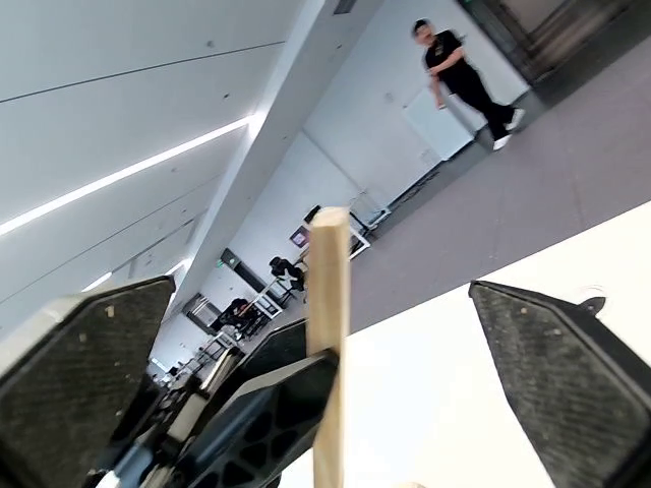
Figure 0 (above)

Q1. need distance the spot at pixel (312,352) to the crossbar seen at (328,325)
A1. Looks like 1.3 cm.

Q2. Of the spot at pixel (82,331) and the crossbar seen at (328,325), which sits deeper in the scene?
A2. It's the crossbar seen at (328,325).

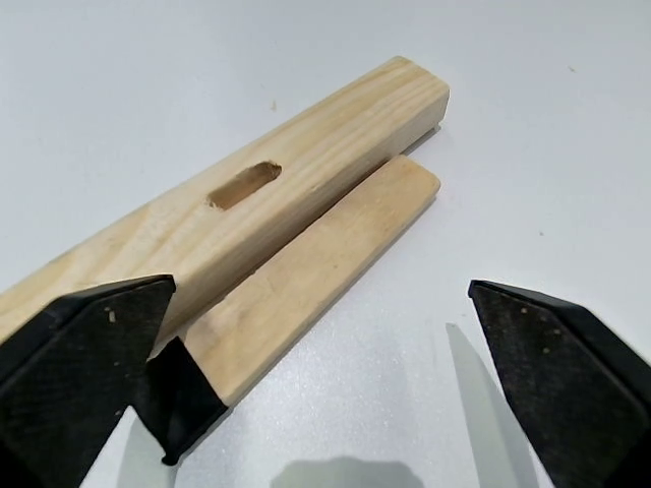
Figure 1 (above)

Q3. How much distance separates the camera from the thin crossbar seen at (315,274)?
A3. Roughly 11.4 cm from the viewpoint.

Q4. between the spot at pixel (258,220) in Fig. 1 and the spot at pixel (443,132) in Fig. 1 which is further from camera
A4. I think the spot at pixel (443,132) in Fig. 1.

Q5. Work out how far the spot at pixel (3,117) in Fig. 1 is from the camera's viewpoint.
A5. Estimated at 16.3 cm.

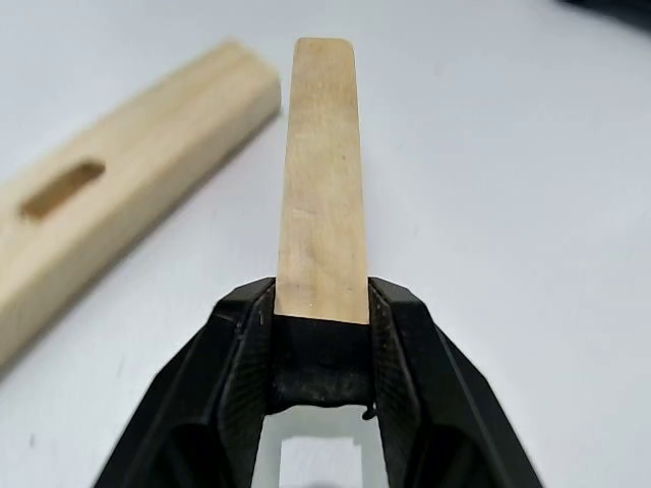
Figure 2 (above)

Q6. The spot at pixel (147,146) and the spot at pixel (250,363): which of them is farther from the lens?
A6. The more distant is the spot at pixel (147,146).

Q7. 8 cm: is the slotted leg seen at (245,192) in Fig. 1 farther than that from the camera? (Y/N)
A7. Y

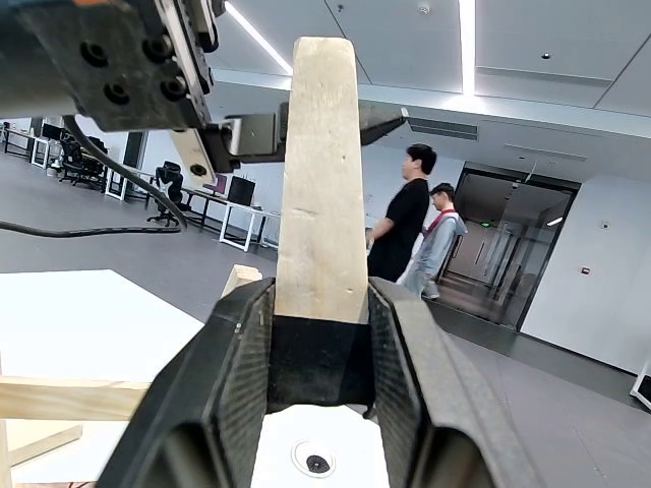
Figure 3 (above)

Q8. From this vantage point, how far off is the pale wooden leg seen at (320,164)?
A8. I'd say 10.4 cm.

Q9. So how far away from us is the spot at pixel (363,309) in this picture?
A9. Approximately 9.0 cm.

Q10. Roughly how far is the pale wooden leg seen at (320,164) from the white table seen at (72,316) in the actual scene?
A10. Roughly 61.2 cm in a straight line.

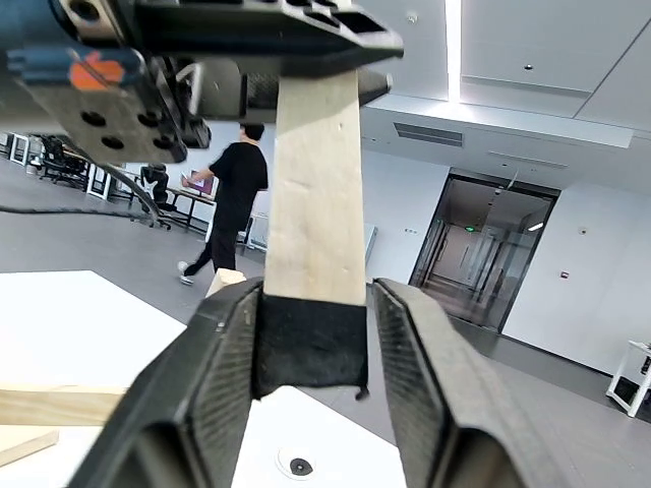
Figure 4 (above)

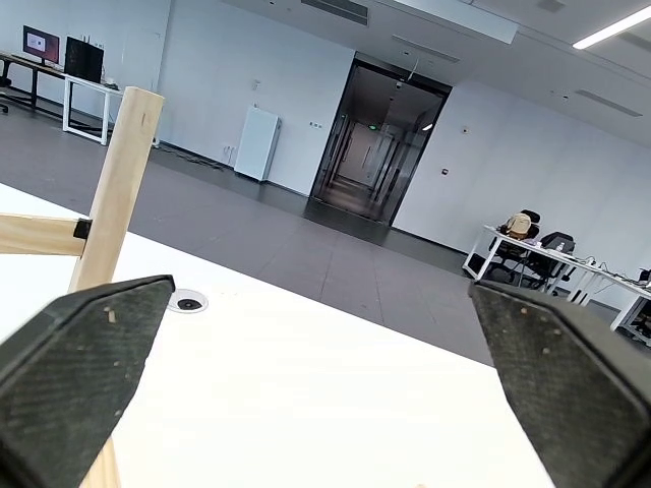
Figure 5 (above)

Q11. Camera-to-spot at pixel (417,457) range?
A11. Maybe 31.1 cm.

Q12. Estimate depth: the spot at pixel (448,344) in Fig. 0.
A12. About 44.6 cm from the camera.

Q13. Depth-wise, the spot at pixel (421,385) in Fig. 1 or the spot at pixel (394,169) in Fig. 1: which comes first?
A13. The spot at pixel (421,385) in Fig. 1, by the look of it.

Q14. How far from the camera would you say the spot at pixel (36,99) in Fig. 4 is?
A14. I'd estimate 9.7 cm.

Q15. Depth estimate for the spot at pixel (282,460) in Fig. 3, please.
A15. About 37.6 cm.

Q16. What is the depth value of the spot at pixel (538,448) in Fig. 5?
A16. Approximately 7.0 cm.

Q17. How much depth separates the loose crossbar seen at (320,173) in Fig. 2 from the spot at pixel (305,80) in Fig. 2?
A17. Something like 2.0 cm.

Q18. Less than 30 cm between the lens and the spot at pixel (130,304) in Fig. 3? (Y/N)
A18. N

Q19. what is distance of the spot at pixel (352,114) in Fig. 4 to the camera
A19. About 11.0 cm.

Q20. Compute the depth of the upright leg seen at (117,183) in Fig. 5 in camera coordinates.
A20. 20.8 cm from the camera.

